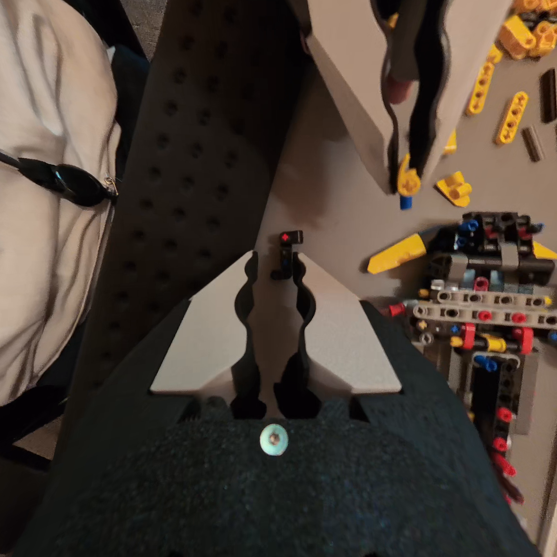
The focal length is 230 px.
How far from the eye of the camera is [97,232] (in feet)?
0.660

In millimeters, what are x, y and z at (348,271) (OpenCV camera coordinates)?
(49, -5, 163)

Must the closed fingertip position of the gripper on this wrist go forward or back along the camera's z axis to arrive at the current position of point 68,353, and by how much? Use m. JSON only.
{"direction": "forward", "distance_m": 0.082}

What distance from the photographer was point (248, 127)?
14.8 centimetres

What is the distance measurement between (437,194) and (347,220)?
6.1 centimetres

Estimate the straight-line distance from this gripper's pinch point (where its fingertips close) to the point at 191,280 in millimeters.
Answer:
59

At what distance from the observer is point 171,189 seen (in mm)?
153

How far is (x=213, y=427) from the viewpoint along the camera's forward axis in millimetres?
51

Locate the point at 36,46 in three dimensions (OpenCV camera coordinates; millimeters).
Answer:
(-171, -164, 165)

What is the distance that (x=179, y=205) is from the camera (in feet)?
0.502

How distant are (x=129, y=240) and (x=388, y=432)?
17.4cm

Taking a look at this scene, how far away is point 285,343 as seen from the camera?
0.169m

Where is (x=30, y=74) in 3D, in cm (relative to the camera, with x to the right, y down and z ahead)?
(-16.9, -13.9, 16.0)

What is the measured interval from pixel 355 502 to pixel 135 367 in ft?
0.209

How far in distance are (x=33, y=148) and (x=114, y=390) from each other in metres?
0.189

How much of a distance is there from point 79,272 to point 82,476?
7.89 inches

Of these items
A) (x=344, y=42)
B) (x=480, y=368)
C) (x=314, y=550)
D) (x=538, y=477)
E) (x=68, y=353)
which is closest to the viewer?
(x=314, y=550)

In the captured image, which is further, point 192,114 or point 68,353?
point 68,353

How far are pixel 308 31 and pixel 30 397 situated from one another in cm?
45.1

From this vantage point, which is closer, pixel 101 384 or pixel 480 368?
pixel 480 368

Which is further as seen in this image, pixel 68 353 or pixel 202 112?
pixel 68 353

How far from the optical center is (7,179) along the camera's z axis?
0.152m

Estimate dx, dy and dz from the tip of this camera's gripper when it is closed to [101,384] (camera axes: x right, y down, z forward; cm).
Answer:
(-12.1, 8.8, 0.9)

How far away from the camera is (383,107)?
0.082 m

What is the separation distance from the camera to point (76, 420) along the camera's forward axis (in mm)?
164

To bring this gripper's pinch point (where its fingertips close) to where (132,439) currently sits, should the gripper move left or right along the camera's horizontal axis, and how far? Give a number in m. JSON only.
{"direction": "left", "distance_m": 0.032}

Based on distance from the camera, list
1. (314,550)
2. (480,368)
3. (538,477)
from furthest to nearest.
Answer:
(538,477), (480,368), (314,550)
